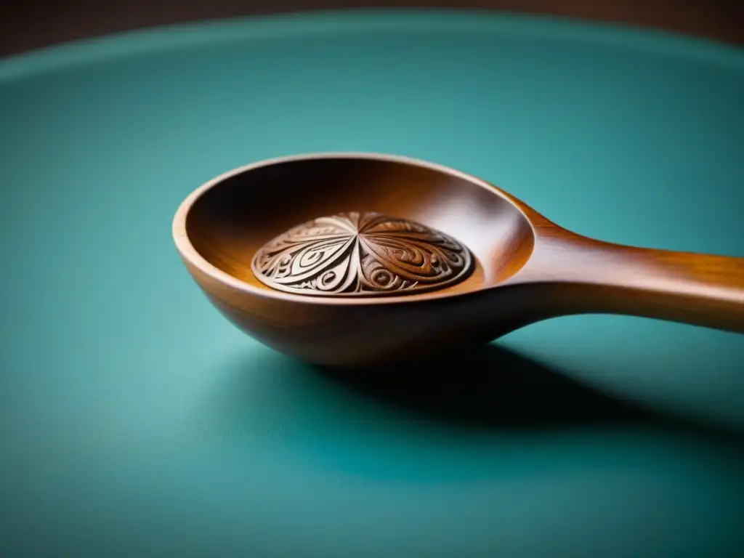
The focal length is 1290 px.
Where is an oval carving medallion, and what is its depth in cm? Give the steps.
Pixel: (361, 256)
Edges: (253, 258), (471, 256)
Span in pixels = sqrt((471 - 253)**2 + (258 - 256)**2) = 218 px
Actual span ~ 3.7 cm
Depth = focal length * actual span / span in pixels = 1290 * 3.7 / 218 = 21.9 cm
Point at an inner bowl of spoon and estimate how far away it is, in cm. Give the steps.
Pixel: (344, 192)
Edges: (186, 208), (528, 222)
Span in pixels = sqrt((528 - 186)**2 + (222 - 208)**2) = 342 px
Actual span ~ 6.5 cm
Depth = focal length * actual span / span in pixels = 1290 * 6.5 / 342 = 24.5 cm
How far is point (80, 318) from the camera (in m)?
0.238
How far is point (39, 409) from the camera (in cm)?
21.2
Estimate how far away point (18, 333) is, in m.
0.233
